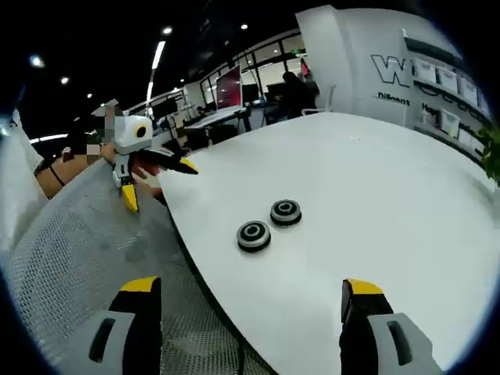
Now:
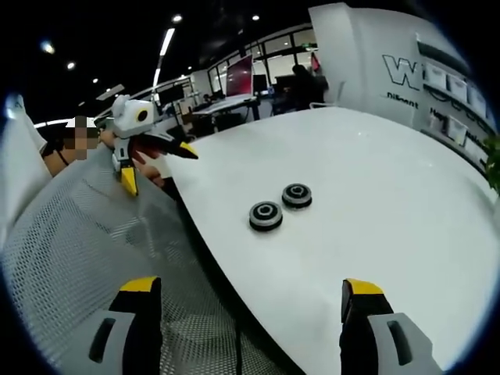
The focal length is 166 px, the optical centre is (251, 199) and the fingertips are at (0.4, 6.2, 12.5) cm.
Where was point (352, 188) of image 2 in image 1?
[345, 197]
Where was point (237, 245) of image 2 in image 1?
[226, 267]
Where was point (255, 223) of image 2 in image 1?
[243, 244]
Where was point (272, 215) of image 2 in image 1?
[259, 235]
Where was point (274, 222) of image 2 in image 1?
[263, 242]
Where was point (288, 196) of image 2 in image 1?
[276, 214]
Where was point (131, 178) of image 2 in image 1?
[132, 195]
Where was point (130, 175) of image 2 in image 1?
[131, 192]
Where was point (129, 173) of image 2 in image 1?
[129, 190]
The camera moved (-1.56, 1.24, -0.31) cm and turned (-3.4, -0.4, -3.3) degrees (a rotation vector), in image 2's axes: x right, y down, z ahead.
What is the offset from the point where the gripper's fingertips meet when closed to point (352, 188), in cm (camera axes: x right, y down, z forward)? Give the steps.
Match in image 1: (345, 197)
Lens distortion: too large to triangulate
Depth ≈ 24.2 cm
Right of the camera ≈ 17.1 cm
Down from the camera ≈ -1.9 cm
Offset = (right, down, depth) − fingertips = (17.1, -1.9, 24.2) − (0.4, 6.2, 12.5) = (16.7, -8.1, 11.7) cm
Between the fingers? no
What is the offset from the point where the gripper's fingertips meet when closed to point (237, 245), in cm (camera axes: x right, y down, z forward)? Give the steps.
Match in image 1: (226, 267)
Lens distortion: small
With the camera's turn undone = (226, 267) rotated by (3.4, 0.4, 3.3) degrees = (224, 254)
Parallax in x = 224 − 237 = -13 px
Pixels from centre = 224 − 251 = -27 px
Depth = (focal length × move right − pixels from centre × move ahead) / parallax = (166 × (-1.56) − (-27) × (-0.31)) / (-13) = (-258.96 − 8.37) / (-13) = -267.33 / (-13) = 20.6 cm
Right of the camera ≈ -1.9 cm
Down from the camera ≈ 5.8 cm
Offset = (right, down, depth) − fingertips = (-1.9, 5.8, 20.6) − (0.4, 6.2, 12.5) = (-2.3, -0.4, 8.1) cm
Between the fingers? no
